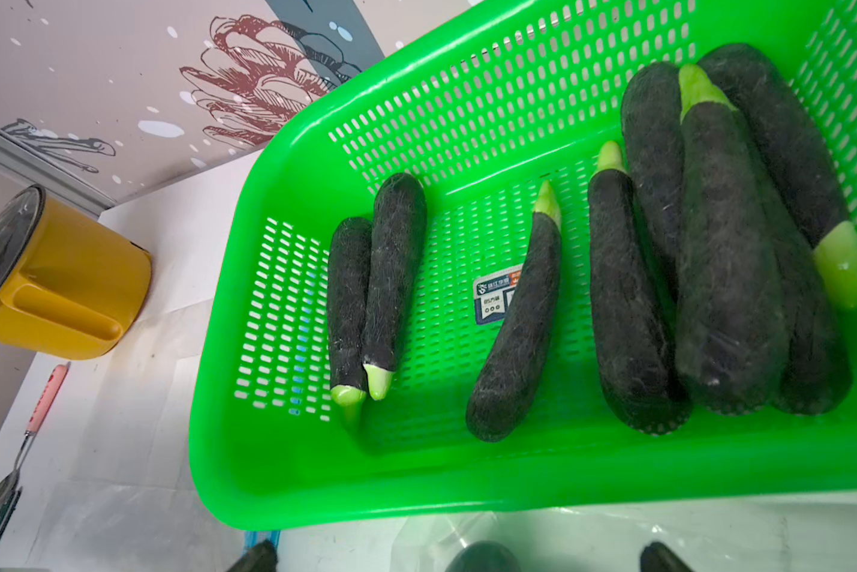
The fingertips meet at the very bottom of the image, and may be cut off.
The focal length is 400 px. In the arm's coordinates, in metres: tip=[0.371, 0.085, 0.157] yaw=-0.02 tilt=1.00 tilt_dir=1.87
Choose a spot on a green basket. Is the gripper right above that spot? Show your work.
Green basket: pixel (487, 111)
Going straight down, the gripper lands at: (580, 557)
Error right in the picture ≈ -0.019 m
Error up in the picture ≈ 0.256 m
Picture right, in the arm's axes = (cos(yaw), sin(yaw)) = (cos(-0.02), sin(-0.02)) = (1.000, -0.020)
Picture up, in the arm's axes = (-sin(yaw), cos(yaw)) = (0.020, 1.000)
Move = error right × picture right + error up × picture up = -0.019 × (1.000, -0.020) + 0.256 × (0.020, 1.000) = (-0.014, 0.256) m
New position = tip + move = (0.371, 0.085) + (-0.014, 0.256) = (0.357, 0.341) m
Length of the move = √((-0.014)² + 0.256²) = 0.256 m
Lined up (within 0.02 m)? 0.256 ≥ 0.02, so no
